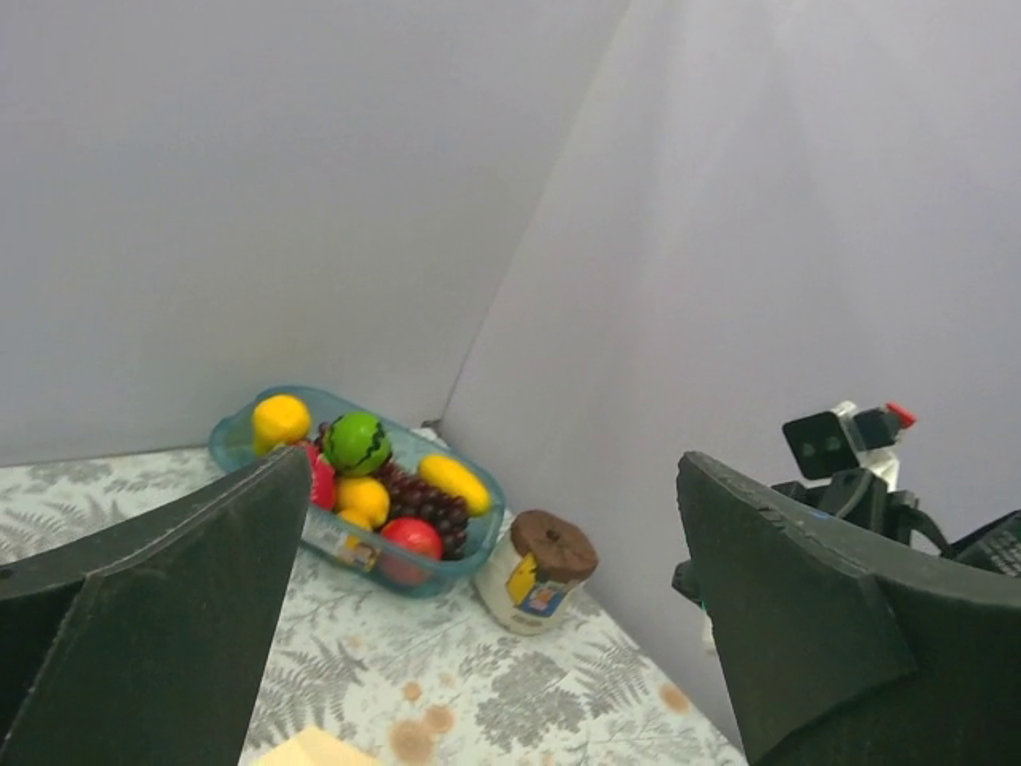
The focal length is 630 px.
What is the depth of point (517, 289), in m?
1.04
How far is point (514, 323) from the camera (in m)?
1.05
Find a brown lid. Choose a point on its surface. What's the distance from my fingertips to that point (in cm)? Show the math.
Where the fingertips would meet: pixel (492, 464), depth ≈ 14.9 cm
Brown lid: pixel (562, 549), depth ≈ 76.3 cm
Ahead = object depth - fingertip depth = 76.3 - 14.9 = 61.4 cm
Right of the fingertips ≈ 8.0 cm
Down from the fingertips ≈ 17.8 cm
Straight-line distance = sqrt(ahead^2 + right^2 + down^2) = sqrt(61.4^2 + 8.0^2 + 17.8^2) = 64.4 cm
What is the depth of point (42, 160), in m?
0.57
